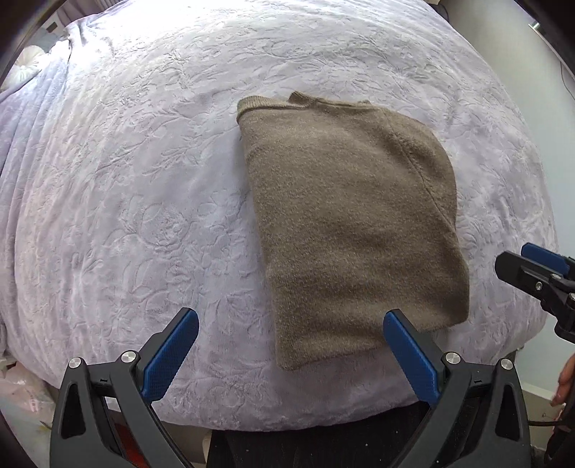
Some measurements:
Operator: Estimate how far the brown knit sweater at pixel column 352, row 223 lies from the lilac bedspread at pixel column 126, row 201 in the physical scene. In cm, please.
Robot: approximately 22.9 centimeters
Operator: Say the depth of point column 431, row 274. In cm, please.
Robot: approximately 14.8 centimeters
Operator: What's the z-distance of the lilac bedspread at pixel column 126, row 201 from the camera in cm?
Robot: approximately 19.1 centimeters
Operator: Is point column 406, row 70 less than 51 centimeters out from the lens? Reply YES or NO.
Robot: YES
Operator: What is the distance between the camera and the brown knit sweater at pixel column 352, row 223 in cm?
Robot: approximately 14.8 centimeters
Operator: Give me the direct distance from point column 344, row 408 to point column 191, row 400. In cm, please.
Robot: approximately 15.2 centimeters
